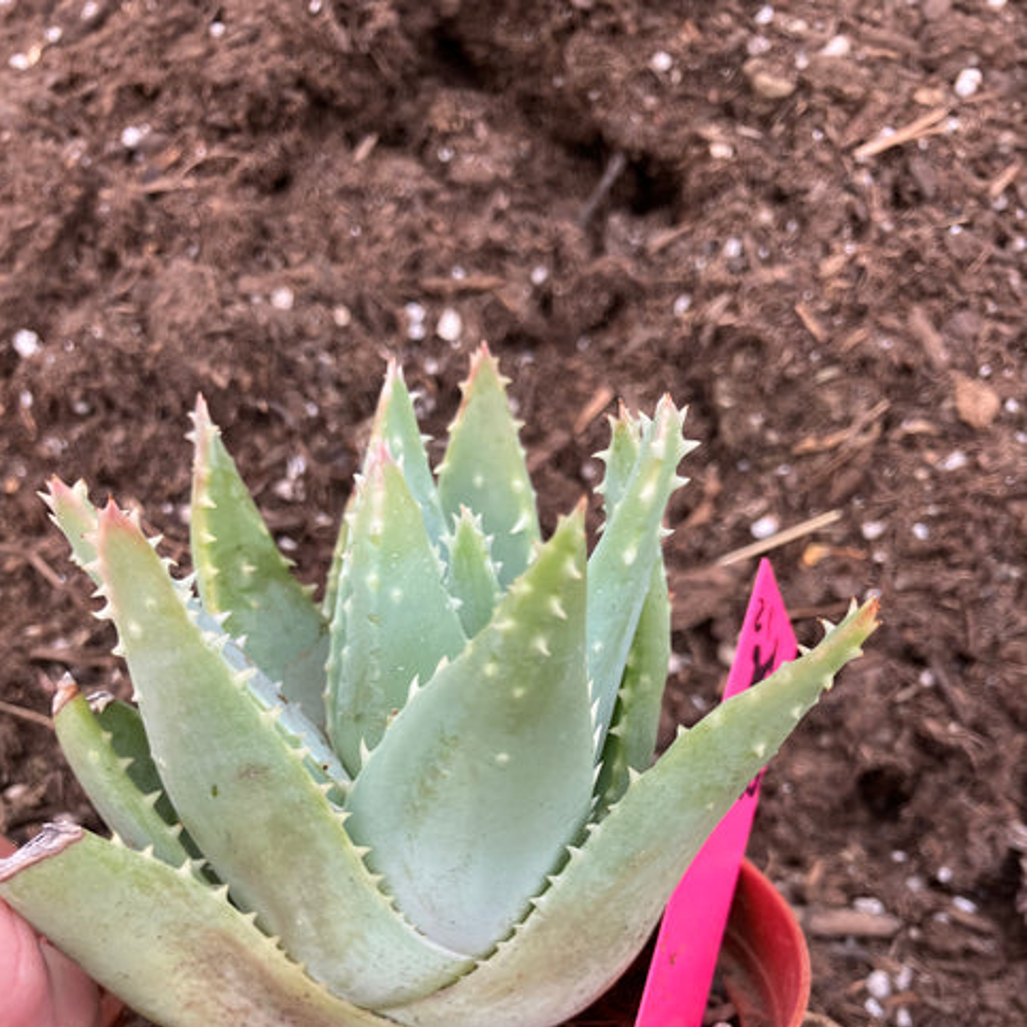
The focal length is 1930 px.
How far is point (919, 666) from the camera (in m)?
0.316
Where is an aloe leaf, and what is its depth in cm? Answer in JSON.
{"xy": [254, 792], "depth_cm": 20.5}
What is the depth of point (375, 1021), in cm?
21.8
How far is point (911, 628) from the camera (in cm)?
31.6
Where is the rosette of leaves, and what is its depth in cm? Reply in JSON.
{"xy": [394, 758], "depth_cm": 20.7}
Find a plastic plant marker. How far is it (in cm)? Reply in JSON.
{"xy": [696, 919], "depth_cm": 22.8}
